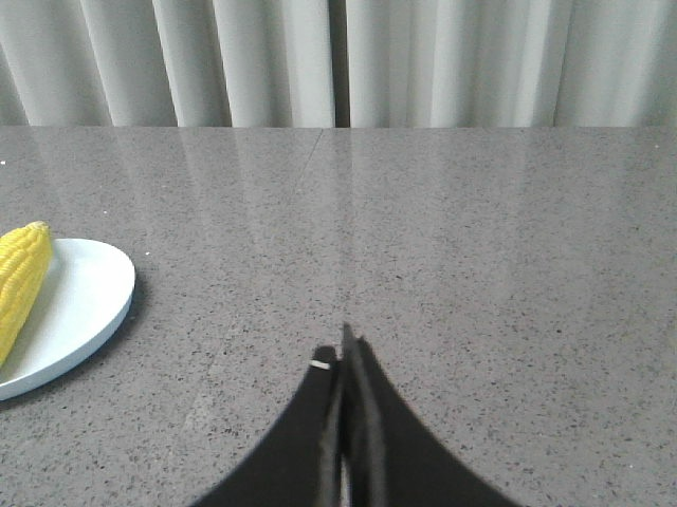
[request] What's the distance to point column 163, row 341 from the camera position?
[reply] 37.8 cm or so.
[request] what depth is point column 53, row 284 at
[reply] Maybe 44.1 cm.
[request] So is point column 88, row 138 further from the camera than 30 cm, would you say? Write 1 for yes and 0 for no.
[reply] 1
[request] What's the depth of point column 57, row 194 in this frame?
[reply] That's 60.0 cm.
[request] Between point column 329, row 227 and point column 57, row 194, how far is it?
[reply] Roughly 32.7 cm.
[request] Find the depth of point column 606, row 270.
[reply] Roughly 42.4 cm from the viewpoint.
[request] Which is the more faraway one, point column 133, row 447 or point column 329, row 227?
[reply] Looks like point column 329, row 227.
